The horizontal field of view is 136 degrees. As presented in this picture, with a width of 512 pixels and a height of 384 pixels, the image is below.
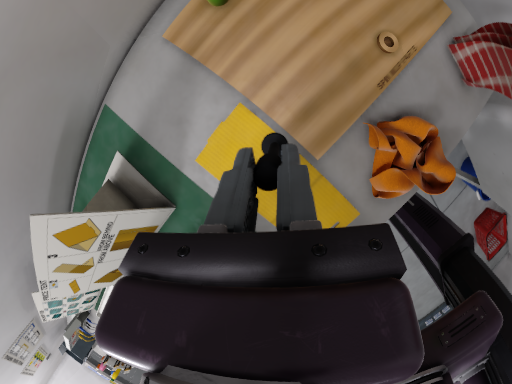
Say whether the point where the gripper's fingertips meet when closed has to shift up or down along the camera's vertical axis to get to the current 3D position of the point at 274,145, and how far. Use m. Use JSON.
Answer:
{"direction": "up", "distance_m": 0.025}

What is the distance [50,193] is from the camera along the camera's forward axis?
0.38 metres

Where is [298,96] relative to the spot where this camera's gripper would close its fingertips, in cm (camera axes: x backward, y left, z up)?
(-17.9, -6.1, 13.8)

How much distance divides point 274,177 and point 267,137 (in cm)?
10.6

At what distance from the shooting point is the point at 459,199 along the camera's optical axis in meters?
1.13

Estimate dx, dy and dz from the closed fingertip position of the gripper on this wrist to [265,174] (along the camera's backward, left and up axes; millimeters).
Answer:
(19, 4, -10)

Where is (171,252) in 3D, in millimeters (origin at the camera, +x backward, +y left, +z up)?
(-67, 29, -20)

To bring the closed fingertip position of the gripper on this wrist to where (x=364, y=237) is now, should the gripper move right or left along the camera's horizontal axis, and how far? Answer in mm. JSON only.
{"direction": "right", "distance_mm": 24}

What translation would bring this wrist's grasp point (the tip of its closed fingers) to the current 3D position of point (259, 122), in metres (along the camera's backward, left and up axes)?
(-0.209, 0.003, 0.100)

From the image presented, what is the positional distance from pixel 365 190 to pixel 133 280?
41.6 centimetres

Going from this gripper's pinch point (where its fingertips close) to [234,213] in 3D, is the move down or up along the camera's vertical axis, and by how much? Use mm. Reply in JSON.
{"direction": "down", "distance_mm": 30}

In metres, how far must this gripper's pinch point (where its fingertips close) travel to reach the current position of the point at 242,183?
0.05

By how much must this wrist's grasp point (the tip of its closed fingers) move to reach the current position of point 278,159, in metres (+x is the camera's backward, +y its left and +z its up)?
(0.008, -0.006, 0.001)

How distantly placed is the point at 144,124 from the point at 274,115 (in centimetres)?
26.3

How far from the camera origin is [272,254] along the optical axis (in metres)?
0.06

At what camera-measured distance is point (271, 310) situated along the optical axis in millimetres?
47

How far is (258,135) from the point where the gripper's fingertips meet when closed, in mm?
232

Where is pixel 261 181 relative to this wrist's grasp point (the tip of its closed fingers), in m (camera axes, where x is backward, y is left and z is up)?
(0.017, 0.006, -0.014)

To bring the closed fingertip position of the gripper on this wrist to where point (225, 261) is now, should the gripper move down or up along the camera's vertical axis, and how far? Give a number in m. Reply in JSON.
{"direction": "down", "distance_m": 0.041}

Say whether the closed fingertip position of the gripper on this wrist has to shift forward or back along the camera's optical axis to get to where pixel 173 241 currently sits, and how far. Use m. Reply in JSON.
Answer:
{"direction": "back", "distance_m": 0.081}
